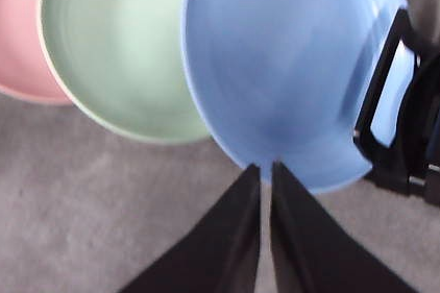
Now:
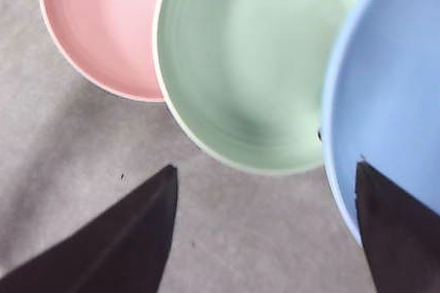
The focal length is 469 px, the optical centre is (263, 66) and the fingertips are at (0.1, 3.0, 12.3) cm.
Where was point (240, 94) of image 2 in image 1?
[136, 82]
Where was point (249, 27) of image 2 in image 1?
[139, 22]
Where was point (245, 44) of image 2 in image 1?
[137, 36]
